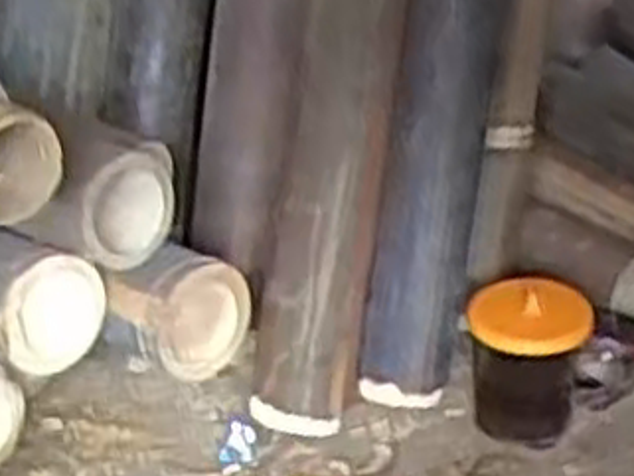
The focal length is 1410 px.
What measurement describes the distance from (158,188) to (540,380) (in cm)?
27.2

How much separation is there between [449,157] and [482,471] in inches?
7.93

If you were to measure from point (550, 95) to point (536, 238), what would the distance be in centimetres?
12.0

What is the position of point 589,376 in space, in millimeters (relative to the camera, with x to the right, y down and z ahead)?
(177, 90, 908)

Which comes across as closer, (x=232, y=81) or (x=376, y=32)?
(x=376, y=32)

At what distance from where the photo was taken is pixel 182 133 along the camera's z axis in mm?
1016

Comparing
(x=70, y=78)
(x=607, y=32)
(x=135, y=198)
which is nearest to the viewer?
(x=135, y=198)

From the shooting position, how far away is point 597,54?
4.000 feet

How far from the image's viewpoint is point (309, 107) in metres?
0.862

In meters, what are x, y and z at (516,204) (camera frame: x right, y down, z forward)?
(0.145, -0.024, 1.019)

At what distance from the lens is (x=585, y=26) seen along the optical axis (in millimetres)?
1266

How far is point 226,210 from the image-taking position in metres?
0.952

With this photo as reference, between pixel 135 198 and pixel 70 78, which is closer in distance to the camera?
pixel 135 198

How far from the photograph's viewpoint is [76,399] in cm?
95.3

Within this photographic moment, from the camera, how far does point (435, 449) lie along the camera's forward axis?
2.983ft

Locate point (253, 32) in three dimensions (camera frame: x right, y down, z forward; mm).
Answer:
(-44, -143, 979)

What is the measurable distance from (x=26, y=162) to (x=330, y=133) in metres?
0.233

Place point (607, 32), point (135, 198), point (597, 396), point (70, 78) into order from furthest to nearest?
point (607, 32) > point (70, 78) > point (597, 396) > point (135, 198)

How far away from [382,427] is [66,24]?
36.2 cm

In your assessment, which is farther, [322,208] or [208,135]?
[208,135]

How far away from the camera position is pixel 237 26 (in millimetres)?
979

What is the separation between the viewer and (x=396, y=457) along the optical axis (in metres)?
0.895

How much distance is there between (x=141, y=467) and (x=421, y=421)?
0.607 ft
